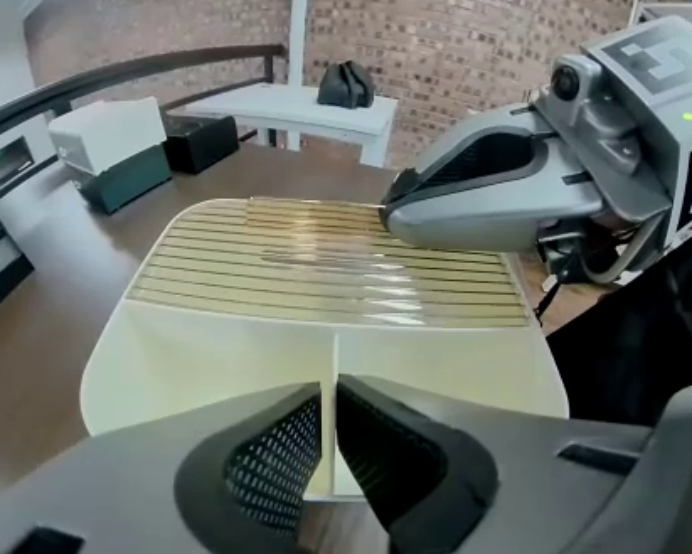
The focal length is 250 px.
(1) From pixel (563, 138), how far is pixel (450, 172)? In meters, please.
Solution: About 0.063m
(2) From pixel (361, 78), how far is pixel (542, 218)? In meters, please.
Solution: About 0.994m
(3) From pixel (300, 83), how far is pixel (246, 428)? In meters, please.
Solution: About 2.087m
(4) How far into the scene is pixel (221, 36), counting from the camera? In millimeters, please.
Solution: About 1415mm
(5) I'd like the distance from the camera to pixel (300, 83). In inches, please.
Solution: About 60.2in
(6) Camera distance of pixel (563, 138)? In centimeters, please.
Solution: About 9.3cm
